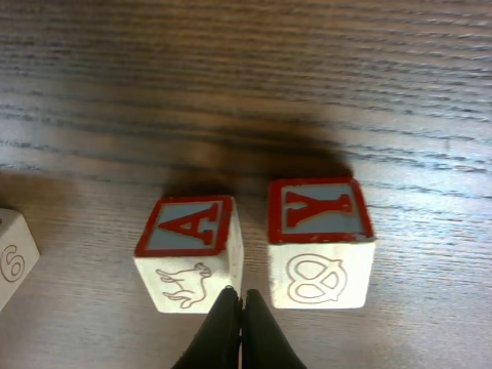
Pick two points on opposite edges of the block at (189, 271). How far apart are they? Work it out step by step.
Real size ≈ 4.0 cm
Endpoints: (189, 197), (189, 313)
Size in pixels = 313 − 197 = 116 px
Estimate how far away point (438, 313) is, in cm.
15.2
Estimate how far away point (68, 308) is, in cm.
18.0
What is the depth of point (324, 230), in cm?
9.3
